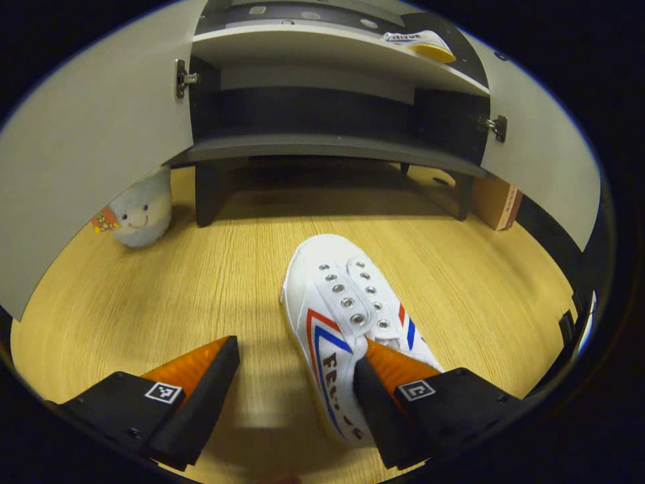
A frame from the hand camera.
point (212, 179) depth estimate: 27 cm.
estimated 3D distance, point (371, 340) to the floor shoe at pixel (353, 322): 2 cm.
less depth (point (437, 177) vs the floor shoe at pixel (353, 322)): The floor shoe at pixel (353, 322).
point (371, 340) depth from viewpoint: 13 cm.
